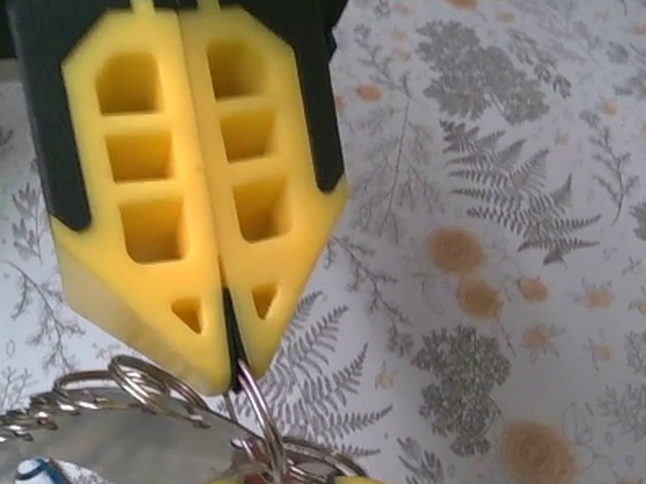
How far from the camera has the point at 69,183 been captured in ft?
0.315

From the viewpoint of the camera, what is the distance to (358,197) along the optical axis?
476 mm

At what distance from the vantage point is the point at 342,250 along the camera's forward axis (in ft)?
1.449

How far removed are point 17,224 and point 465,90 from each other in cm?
38.1

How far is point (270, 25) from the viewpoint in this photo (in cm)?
11.1

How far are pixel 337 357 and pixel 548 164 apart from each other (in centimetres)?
24.8

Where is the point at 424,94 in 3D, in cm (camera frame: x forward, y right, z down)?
(56.0, 8.6, -12.7)

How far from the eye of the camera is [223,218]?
0.106m

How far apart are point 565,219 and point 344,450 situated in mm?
246

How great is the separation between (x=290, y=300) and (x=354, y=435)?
0.881ft

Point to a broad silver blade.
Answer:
(97,453)

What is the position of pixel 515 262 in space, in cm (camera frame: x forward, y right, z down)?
(44.9, 13.2, 1.5)

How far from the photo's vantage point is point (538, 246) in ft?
1.510

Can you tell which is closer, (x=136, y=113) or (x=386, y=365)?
(x=136, y=113)

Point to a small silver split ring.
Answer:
(260,411)

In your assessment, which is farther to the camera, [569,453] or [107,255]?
[569,453]

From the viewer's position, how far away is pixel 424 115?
54.2 centimetres

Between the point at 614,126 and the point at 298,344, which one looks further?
the point at 614,126

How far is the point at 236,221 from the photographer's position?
0.349 feet
